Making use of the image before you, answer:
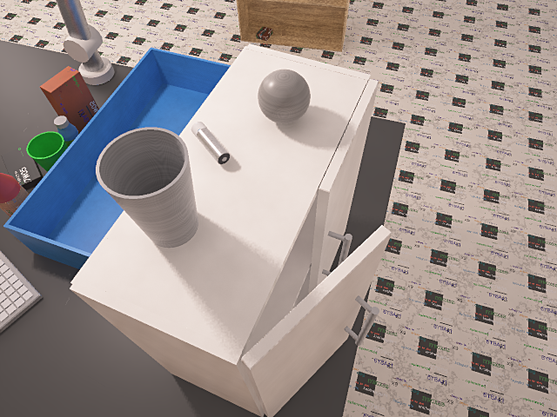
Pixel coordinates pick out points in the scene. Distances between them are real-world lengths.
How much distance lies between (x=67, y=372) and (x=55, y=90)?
62.0 cm

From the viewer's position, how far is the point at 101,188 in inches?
40.43

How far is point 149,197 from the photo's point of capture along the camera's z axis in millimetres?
350

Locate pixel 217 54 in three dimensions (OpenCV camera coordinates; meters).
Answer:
(-0.385, -0.969, 2.604)

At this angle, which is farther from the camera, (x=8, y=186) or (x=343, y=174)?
(x=8, y=186)

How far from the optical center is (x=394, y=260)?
1.816m

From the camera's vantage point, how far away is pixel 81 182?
101.2 cm

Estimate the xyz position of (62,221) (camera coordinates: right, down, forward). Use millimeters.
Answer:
(-510, 30, 979)

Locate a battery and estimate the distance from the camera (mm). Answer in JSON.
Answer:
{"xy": [211, 142], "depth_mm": 506}

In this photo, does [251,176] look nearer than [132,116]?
Yes

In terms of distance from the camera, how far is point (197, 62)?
111.2 centimetres

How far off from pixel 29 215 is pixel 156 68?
53.9 cm

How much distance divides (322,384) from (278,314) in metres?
0.243

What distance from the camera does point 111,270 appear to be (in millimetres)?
437

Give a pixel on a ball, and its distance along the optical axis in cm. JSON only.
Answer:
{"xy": [284, 96], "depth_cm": 49.2}

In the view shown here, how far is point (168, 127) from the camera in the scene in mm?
1133

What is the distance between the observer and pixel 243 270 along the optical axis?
434mm

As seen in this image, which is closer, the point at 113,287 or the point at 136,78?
the point at 113,287

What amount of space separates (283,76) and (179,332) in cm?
30.9
